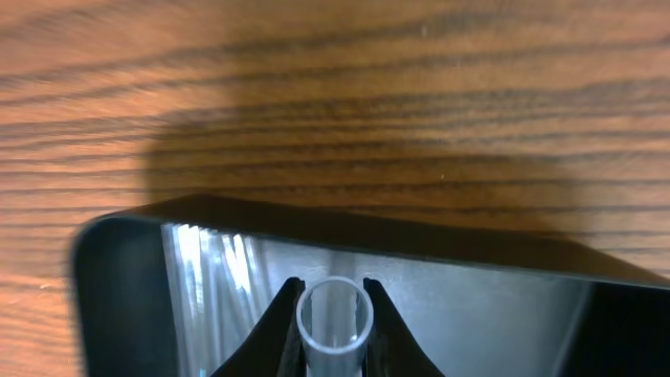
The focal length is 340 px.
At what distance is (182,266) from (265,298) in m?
0.036

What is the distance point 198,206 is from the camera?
0.407 ft

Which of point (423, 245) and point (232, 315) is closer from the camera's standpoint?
point (423, 245)

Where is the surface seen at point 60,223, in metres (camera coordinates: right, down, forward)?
(-0.120, 0.014, 0.147)

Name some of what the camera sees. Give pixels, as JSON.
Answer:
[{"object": "clear test tube", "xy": [335, 316]}]

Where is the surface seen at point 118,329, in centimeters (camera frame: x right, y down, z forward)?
(-7.6, 4.8, 11.9)

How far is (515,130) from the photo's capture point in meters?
0.120

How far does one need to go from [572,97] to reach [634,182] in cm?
4.0

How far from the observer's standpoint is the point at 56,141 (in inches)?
5.45

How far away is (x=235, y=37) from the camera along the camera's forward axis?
121 millimetres

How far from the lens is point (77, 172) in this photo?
0.460 feet

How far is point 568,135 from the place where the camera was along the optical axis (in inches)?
4.69

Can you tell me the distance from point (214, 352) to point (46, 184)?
0.101m

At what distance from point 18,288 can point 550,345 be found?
236 mm

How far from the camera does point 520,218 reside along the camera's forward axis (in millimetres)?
127

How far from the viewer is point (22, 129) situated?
0.138 metres

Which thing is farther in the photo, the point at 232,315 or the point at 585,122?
the point at 232,315
